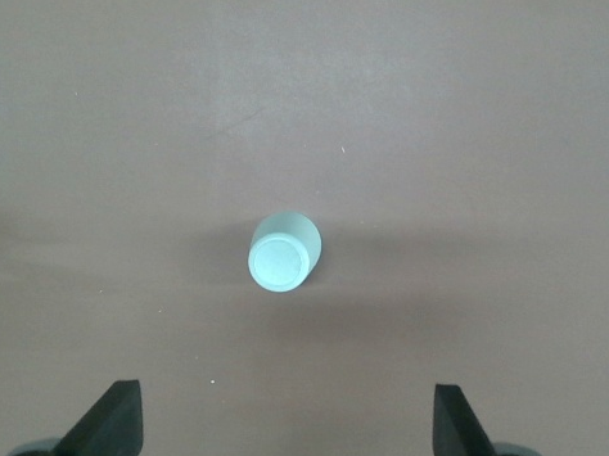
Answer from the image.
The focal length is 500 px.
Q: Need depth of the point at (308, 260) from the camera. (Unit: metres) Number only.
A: 0.462
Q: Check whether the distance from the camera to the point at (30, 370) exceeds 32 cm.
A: yep
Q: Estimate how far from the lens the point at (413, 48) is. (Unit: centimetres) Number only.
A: 49.9
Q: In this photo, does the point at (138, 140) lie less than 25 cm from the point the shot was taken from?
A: nope
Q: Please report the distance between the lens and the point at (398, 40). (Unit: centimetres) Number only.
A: 49.8
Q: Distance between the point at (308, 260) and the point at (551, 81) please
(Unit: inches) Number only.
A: 12.3
